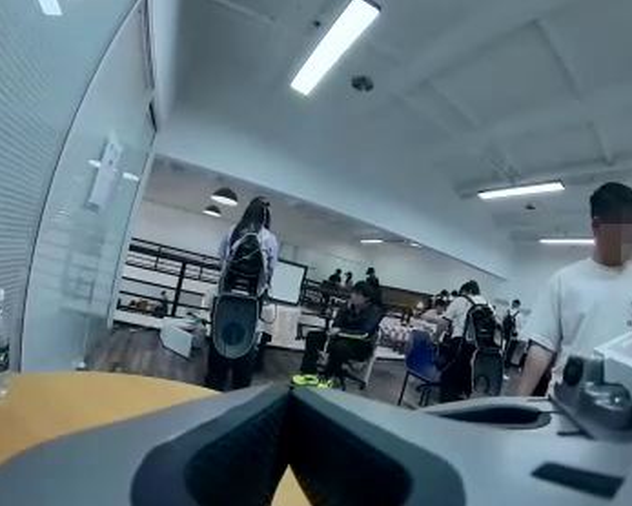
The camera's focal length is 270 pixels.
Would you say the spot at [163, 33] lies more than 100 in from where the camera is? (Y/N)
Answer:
N
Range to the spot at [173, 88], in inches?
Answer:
Close to 99.2 in.
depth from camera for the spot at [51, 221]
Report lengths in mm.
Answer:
922 mm.
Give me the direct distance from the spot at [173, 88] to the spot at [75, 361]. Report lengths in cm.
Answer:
~285.4 cm
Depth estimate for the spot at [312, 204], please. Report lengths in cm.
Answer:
About 390.0 cm from the camera.
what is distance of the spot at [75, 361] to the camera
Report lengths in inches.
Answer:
61.9 in, roughly.
